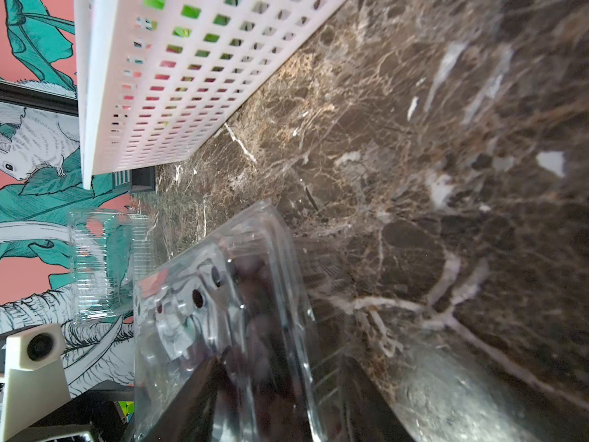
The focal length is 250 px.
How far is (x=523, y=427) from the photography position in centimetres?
8.7

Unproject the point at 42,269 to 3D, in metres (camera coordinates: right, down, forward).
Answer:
(-0.584, 0.105, 0.522)

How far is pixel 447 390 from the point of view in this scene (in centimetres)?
10.3

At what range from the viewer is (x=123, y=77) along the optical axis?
10.8 centimetres

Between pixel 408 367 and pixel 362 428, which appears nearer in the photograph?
pixel 362 428

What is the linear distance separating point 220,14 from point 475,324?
0.496ft

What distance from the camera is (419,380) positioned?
0.111m

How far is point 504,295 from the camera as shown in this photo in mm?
91

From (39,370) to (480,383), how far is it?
30.4 centimetres

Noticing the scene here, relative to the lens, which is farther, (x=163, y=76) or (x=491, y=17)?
(x=163, y=76)

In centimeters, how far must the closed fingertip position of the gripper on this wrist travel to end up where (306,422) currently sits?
2.6

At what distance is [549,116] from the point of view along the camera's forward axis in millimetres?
84

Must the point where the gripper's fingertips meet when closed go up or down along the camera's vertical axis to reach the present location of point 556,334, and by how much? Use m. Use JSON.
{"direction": "up", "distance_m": 0.020}

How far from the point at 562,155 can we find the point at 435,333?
7.0 cm

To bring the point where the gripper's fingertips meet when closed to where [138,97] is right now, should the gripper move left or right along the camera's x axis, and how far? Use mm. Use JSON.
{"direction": "left", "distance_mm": 79}

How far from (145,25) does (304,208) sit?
111 millimetres

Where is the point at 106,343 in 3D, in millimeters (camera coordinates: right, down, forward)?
(-484, 295, 592)

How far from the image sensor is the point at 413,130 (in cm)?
11.2

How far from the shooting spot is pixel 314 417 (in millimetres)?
92

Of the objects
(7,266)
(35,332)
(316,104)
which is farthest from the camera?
(7,266)

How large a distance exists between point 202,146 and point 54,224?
21.80 inches

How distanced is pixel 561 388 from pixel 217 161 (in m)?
0.251

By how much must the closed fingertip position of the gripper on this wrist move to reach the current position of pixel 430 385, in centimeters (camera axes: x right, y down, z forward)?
(6.4, 1.2, 1.4)

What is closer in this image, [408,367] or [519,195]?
[519,195]

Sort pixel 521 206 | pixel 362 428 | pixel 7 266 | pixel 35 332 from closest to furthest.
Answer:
pixel 362 428
pixel 521 206
pixel 35 332
pixel 7 266

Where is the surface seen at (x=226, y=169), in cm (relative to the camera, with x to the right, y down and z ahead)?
(-6.6, -4.5, 23.3)

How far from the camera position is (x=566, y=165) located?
8.1 centimetres
